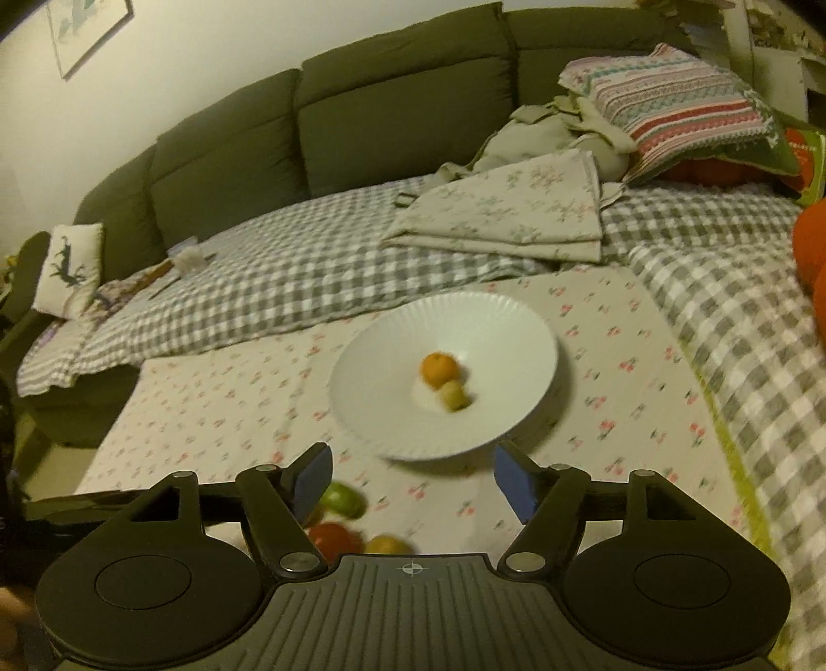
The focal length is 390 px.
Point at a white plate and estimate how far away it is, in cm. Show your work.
Location: (503, 346)
Endpoints: (336, 418), (551, 332)
Span in pixels = sqrt((551 - 336)^2 + (418 - 332)^2) = 232 px
Actual span: about 20.5 cm
Distance = focal length * actual span / span in pixels = 390 * 20.5 / 232 = 34.5 cm
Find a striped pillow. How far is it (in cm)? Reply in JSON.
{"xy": [678, 103], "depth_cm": 39.5}
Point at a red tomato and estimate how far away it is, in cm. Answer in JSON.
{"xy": [334, 541], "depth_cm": 24.8}
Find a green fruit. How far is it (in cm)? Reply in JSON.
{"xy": [342, 499], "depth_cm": 28.6}
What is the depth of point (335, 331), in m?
0.496
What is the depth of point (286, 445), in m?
0.370
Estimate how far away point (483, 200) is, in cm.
57.2
